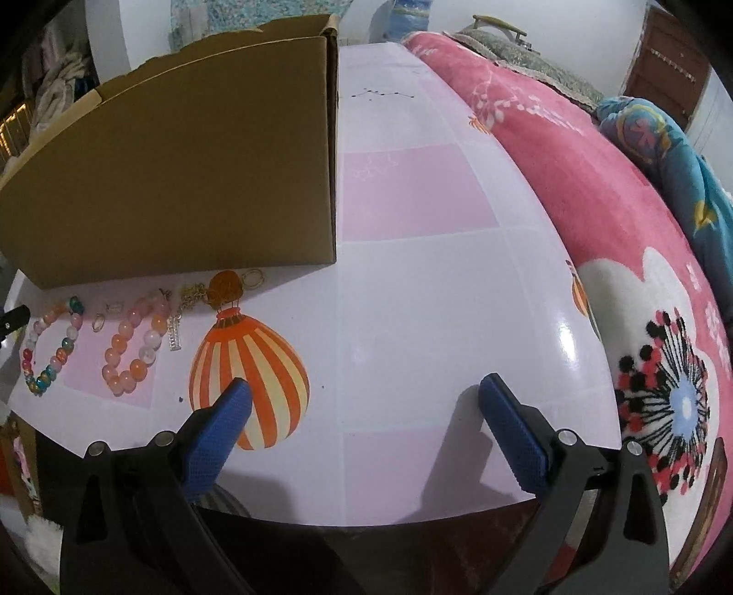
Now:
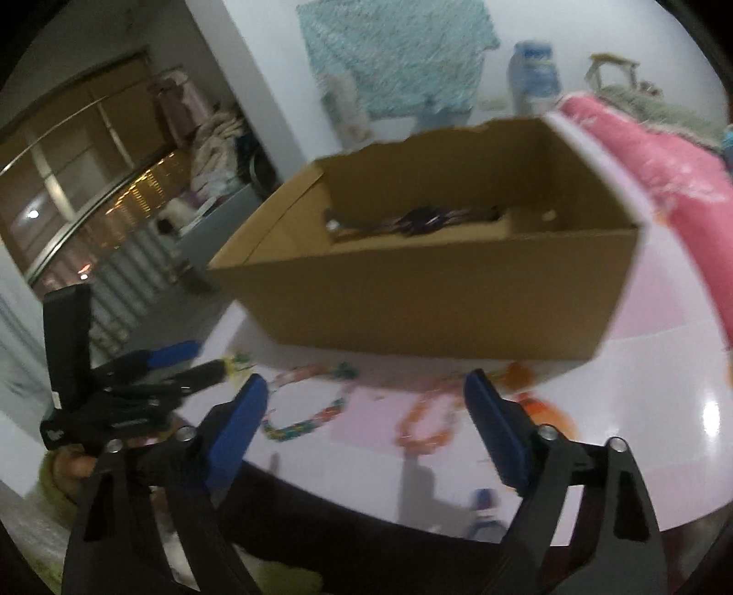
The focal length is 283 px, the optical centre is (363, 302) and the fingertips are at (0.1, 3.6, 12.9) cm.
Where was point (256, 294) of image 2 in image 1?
[2, 234]
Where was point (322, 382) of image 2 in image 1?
[62, 321]
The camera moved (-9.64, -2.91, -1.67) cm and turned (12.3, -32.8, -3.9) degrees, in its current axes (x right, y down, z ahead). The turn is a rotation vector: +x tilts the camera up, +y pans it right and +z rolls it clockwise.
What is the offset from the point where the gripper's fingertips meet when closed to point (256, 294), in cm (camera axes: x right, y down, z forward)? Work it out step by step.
Match in image 1: (2, 234)
Lens distortion: too large to triangulate
Depth by eye ≈ 21.4 cm
Right of the camera ≈ -8.6 cm
Down from the camera ≈ -0.6 cm
Offset = (right, down, depth) − fingertips = (-8.6, -0.6, 21.4) − (0.1, 3.6, 12.9) = (-8.7, -4.2, 8.5) cm
Would closing now pinch that exact spot? no
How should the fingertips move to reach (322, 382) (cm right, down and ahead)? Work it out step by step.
Match in image 1: (62, 321)
Lens distortion: too large to triangulate
Depth by eye ≈ 23.4 cm
Right of the camera ≈ -3.5 cm
Down from the camera ≈ 6.8 cm
Offset = (right, down, depth) − fingertips = (-3.5, 6.8, 23.4) − (0.1, 3.6, 12.9) = (-3.6, 3.2, 10.5) cm
Would closing now pinch that exact spot? no
